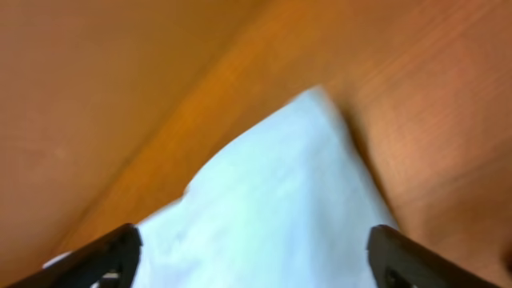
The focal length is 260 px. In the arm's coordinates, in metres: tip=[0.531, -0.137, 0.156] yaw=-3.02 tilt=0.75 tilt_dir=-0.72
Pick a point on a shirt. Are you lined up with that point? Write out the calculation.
Shirt: pixel (279, 200)
Going straight down, the gripper lands at: (350, 199)
Gap right in the image ≈ -0.072 m
Gap up in the image ≈ -0.005 m
Image right, in the arm's axes = (cos(yaw), sin(yaw)) = (cos(-3.02), sin(-3.02)) = (-0.993, -0.121)
Image up, in the arm's axes = (-sin(yaw), cos(yaw)) = (0.121, -0.993)
Move = gap right * image right + gap up * image up = -0.072 * (-0.993, -0.121) + (-0.005) * (0.121, -0.993) = (0.071, 0.014) m
Target = tip + move = (0.531, -0.137) + (0.071, 0.014) = (0.602, -0.123) m
Distance to move = sqrt(0.071^2 + 0.014^2) = 0.072 m
Lined up (within 0.02 m)? 0.072 >= 0.02, so no
